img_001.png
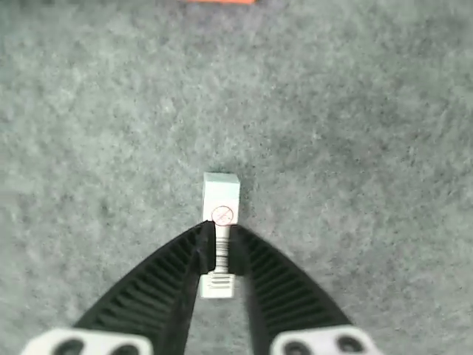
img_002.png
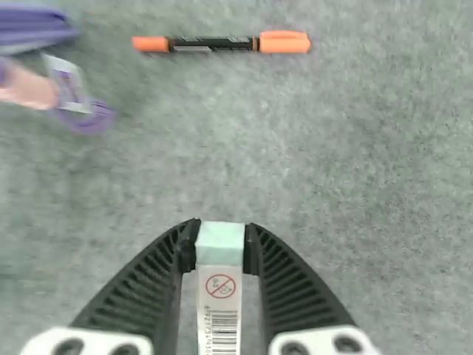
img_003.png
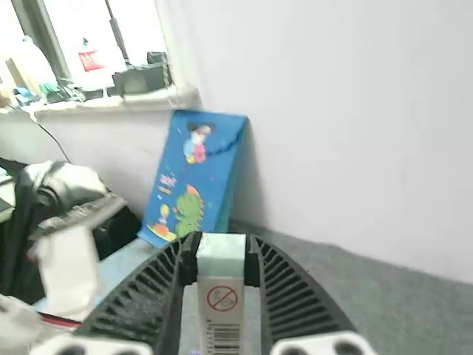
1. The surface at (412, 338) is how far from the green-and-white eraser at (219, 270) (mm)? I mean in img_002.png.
252 millimetres
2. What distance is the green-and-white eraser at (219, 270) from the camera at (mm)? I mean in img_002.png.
122 millimetres
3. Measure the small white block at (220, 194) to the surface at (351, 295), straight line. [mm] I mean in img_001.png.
101 millimetres
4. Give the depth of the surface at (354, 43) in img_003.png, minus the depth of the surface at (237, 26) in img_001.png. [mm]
255 millimetres
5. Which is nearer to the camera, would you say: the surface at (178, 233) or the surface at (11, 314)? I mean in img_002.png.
The surface at (178, 233)
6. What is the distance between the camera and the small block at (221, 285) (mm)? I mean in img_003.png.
121 millimetres
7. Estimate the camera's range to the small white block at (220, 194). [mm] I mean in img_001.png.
138 millimetres
